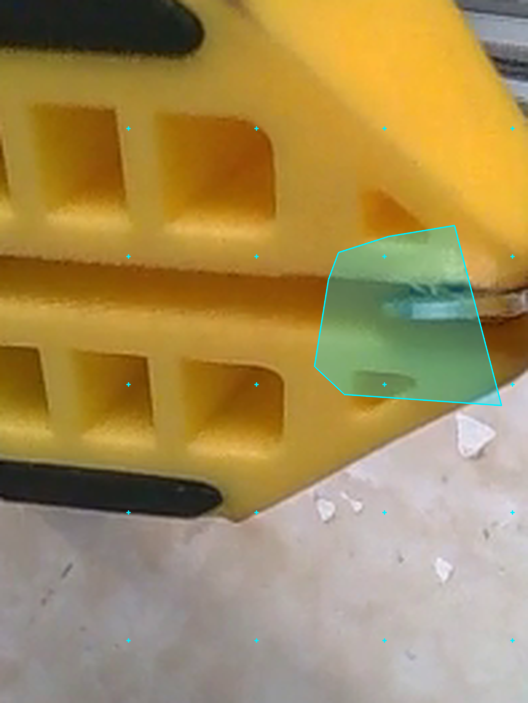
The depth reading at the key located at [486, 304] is 0.090 meters.
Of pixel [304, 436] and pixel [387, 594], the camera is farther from pixel [387, 594].
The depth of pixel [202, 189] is 0.093 meters.
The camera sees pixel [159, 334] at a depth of 0.098 meters.
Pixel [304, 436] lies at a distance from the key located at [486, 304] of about 0.023 meters.
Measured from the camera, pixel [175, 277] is 0.102 meters away.
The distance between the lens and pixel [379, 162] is 0.085 meters.
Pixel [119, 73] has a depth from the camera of 0.083 meters.
